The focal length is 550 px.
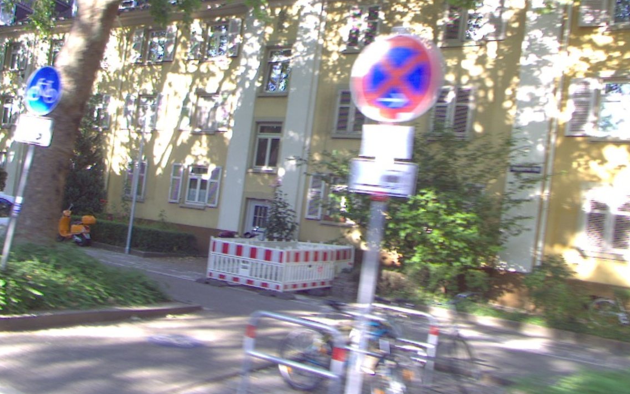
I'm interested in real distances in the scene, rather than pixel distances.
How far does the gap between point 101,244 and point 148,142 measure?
6.20 m

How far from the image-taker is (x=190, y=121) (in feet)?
75.0

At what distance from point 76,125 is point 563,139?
12619 mm

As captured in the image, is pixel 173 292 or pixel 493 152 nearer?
pixel 173 292

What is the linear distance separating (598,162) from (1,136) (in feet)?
92.6

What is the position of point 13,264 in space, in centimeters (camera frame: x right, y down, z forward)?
(-392, 84, 696)

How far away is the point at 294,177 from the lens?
19899mm

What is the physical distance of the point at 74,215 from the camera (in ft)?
67.3

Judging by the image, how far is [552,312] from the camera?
39.4 feet

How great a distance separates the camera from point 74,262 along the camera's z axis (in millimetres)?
7926

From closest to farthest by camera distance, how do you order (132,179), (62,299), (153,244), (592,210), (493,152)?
(62,299)
(493,152)
(592,210)
(153,244)
(132,179)

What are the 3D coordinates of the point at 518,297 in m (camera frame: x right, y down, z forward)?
(5.66, 2.69, 15.38)

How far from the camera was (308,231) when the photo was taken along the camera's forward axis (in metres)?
19.6

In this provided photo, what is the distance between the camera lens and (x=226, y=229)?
21.1 meters

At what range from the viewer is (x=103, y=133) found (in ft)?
74.2

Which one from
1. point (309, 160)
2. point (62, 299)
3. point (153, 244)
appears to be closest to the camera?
point (62, 299)

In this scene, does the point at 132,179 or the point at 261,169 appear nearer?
the point at 261,169

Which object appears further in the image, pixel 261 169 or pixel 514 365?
pixel 261 169

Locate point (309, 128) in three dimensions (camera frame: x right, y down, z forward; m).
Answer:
(-0.20, -2.34, 20.00)

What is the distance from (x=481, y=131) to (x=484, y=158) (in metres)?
3.64

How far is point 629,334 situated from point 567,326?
114cm

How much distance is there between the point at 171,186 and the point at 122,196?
215cm

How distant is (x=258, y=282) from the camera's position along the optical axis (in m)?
12.7
